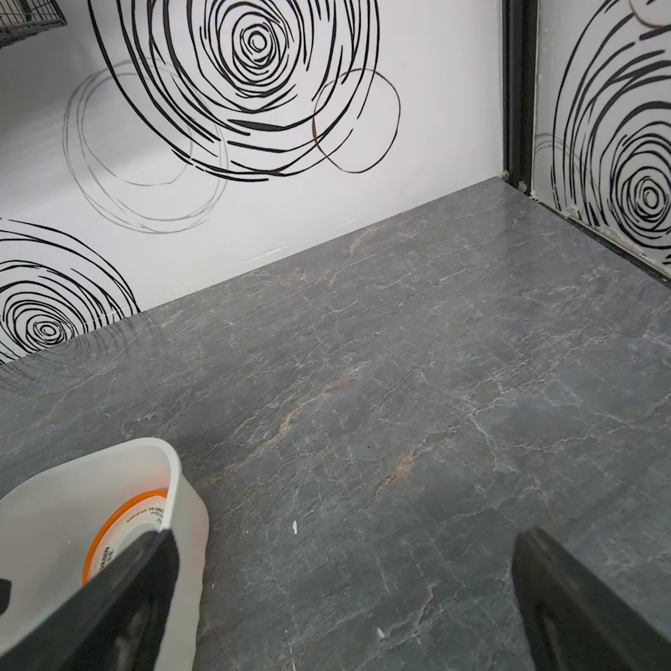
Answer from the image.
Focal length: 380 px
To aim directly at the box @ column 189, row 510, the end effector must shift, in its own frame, down.
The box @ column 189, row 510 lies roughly 18.7 cm from the fingertips.
